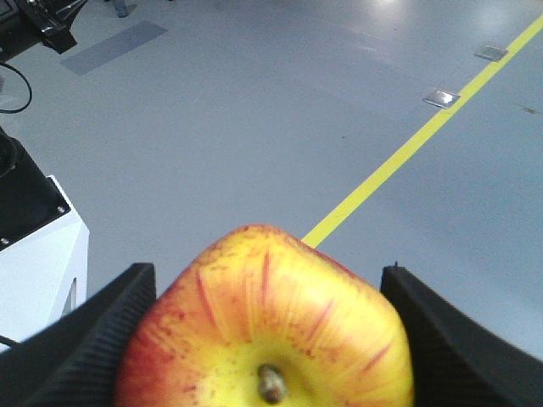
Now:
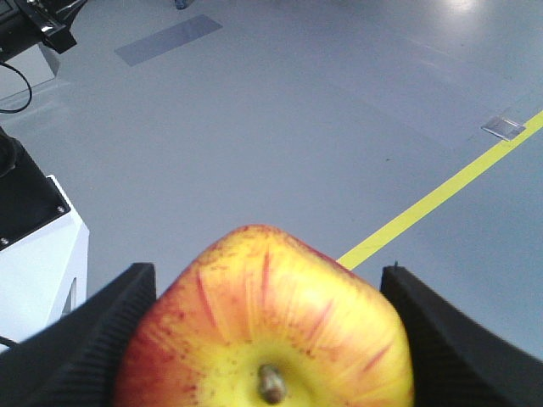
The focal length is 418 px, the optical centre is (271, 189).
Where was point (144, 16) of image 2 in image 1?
[85, 26]
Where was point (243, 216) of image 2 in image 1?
[216, 204]
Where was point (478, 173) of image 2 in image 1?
[424, 140]
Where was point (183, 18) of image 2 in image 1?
[126, 25]
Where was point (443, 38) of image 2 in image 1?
[377, 25]
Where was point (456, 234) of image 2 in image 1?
[412, 194]
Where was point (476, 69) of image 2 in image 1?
[410, 50]
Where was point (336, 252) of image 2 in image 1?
[308, 226]
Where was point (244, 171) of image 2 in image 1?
[210, 163]
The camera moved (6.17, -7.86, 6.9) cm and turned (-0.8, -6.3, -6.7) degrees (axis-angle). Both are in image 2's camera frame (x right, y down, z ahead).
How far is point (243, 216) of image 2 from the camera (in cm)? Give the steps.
In image 1: (216, 204)
Lens distortion: small
With the camera's turn undone = (216, 204) rotated by (0.8, 6.3, 6.7) degrees = (261, 194)
Shift in y = 194 - 216 = -22 px
Pixels from centre = 194 - 189 = 5 px
Depth = (focal length * move down - pixels from centre * move ahead) / shift = (418 * (-7.86) - 5 * 6.9) / (-22) = (-3285.48 - 34.5) / (-22) = -3319.98 / (-22) = 150.9 cm
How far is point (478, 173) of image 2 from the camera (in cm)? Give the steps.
In image 1: (424, 140)
Lens distortion: small
With the camera's turn undone = (424, 140) rotated by (0.8, 6.3, 6.7) degrees = (484, 153)
Shift in y = 153 - 173 = -20 px
Pixels from centre = 153 - 189 = -36 px
Depth = (focal length * move down - pixels from centre * move ahead) / shift = (418 * (-7.86) - (-36) * 6.9) / (-20) = (-3285.48 - (-248.4)) / (-20) = -3037.08 / (-20) = 151.9 cm
